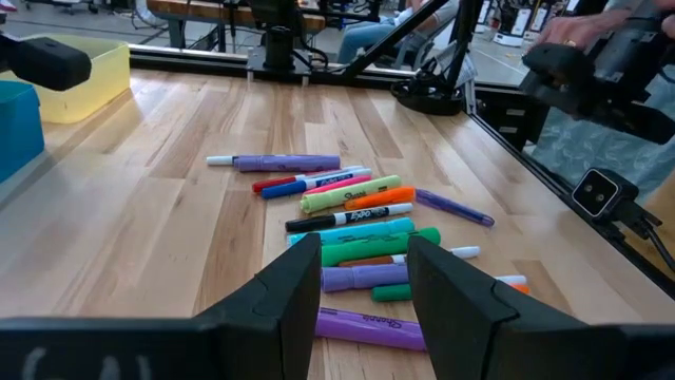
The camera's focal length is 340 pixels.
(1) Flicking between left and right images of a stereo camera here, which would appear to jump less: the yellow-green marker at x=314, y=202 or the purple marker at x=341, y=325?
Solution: the yellow-green marker
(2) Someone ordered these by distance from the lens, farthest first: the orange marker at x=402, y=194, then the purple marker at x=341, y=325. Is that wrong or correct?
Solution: correct
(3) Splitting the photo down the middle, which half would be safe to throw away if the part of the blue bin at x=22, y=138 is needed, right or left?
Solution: right
